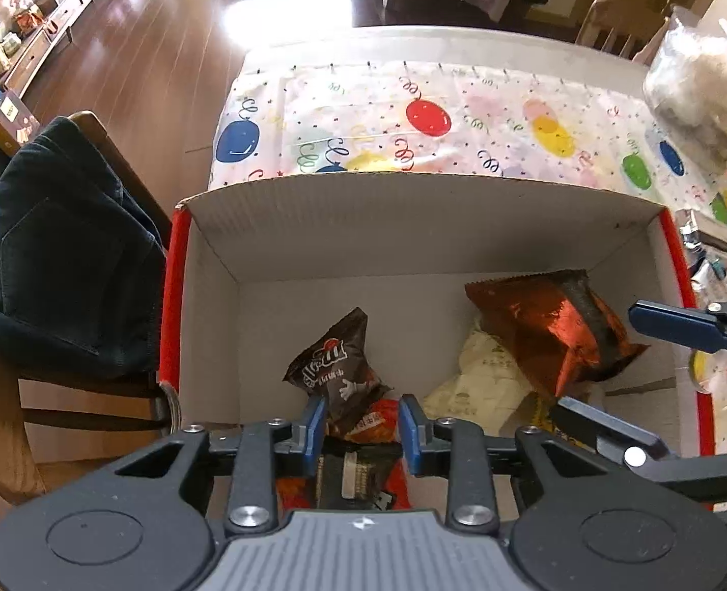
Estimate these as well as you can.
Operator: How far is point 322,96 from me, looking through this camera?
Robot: Point 322,96 lies at roughly 324 millimetres from the camera.
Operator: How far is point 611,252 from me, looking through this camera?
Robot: Point 611,252 lies at roughly 233 millimetres from the camera.
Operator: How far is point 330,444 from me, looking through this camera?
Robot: Point 330,444 lies at roughly 186 millimetres from the camera.
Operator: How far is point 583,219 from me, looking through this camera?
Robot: Point 583,219 lies at roughly 198 millimetres from the camera.
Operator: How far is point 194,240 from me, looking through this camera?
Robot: Point 194,240 lies at roughly 175 millimetres from the camera.
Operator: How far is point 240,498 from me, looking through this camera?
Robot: Point 240,498 lies at roughly 62 millimetres from the camera.
